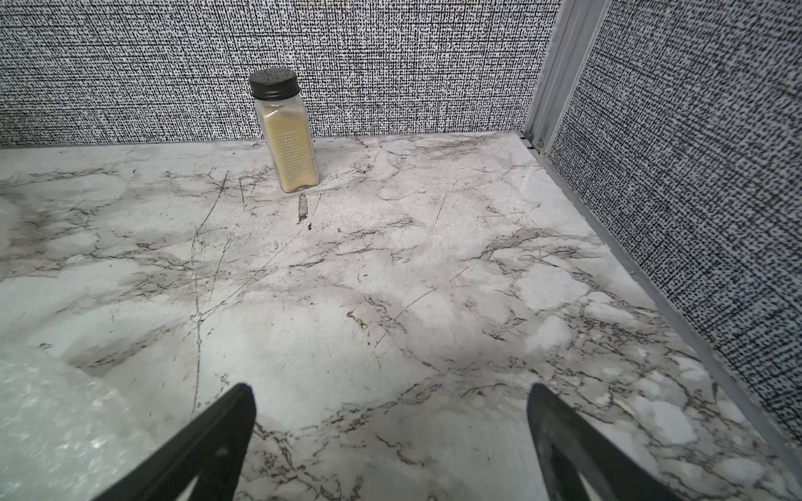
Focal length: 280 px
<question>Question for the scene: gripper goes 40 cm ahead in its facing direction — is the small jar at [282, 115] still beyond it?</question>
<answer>no</answer>
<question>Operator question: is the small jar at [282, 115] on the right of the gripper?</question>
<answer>no</answer>
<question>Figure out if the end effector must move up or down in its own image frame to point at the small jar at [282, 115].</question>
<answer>up</answer>
